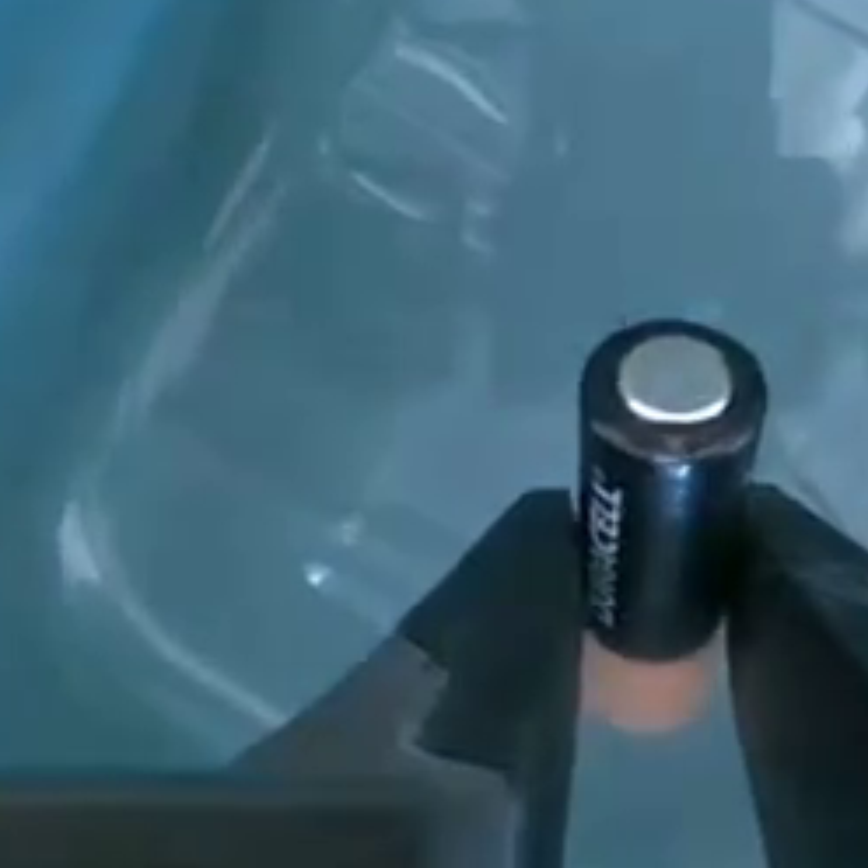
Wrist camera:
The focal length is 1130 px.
The width of the dark battery at (663, 498) is 0.5 inches.
Looking through the camera, the dark battery at (663, 498) is about 3.3 inches away.
